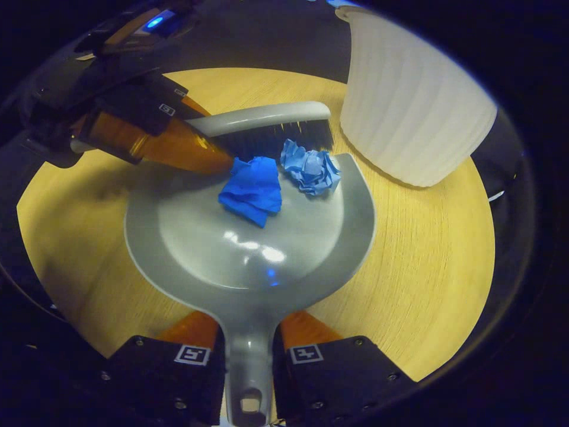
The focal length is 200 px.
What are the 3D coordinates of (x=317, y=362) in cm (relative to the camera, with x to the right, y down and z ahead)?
(1.9, 6.8, 5.8)

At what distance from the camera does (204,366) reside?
4.9 cm

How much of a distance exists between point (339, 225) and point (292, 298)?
0.273 ft

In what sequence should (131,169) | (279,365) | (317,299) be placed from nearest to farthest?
(279,365) < (317,299) < (131,169)

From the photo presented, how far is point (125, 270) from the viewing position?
15.7 cm

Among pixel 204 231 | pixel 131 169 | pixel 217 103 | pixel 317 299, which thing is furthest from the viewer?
pixel 217 103

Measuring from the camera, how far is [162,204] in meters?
0.155

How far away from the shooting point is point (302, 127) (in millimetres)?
185

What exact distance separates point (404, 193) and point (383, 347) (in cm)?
21.5

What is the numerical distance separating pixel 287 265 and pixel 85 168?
0.433 metres

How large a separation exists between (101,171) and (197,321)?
0.341m

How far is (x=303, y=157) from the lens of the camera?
0.186 m

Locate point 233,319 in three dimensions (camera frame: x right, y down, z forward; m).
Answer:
(-0.030, 0.076, 0.104)

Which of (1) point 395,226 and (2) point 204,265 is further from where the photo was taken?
(1) point 395,226

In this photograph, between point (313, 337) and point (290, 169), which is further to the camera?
point (290, 169)

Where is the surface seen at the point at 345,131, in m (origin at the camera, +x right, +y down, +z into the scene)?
(0.099, -0.143, 0.268)

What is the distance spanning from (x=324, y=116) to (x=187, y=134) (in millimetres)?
127

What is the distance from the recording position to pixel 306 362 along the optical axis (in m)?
0.059

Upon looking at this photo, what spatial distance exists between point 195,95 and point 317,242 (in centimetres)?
43.3

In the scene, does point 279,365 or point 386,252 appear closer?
point 279,365

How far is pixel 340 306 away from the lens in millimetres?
161

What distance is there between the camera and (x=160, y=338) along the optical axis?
2.53 inches

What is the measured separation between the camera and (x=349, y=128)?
0.251m
